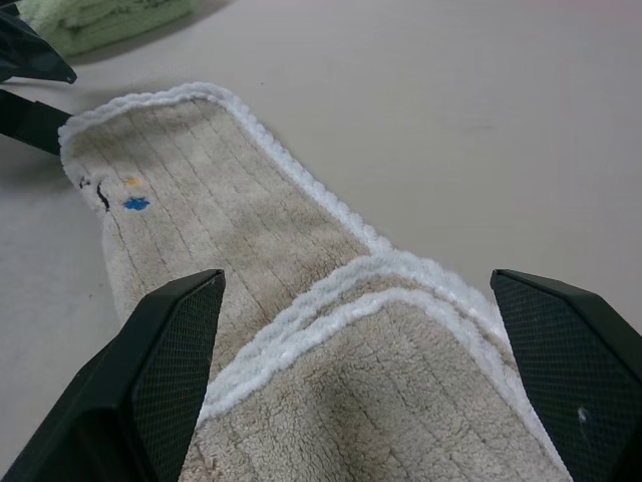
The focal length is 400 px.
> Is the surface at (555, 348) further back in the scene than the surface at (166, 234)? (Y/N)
N.
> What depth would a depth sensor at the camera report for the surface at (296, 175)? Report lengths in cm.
21.9 cm.
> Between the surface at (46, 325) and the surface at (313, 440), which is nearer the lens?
The surface at (313, 440).
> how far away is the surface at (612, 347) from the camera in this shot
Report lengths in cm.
6.1 cm.
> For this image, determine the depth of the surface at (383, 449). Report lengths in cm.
11.9 cm.
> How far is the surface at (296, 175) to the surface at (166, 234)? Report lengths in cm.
7.6 cm.
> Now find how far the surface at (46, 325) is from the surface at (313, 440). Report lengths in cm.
13.9 cm.
